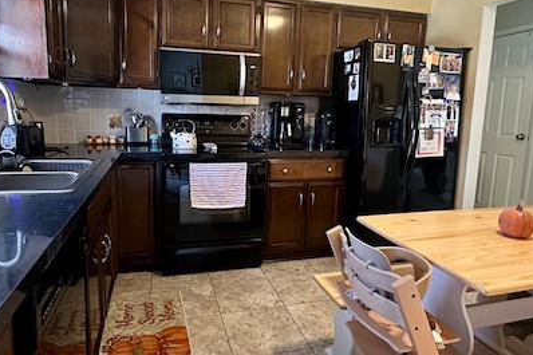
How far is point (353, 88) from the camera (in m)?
2.910
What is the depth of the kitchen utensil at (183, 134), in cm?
276.8
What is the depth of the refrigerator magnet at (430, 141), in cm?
290.2
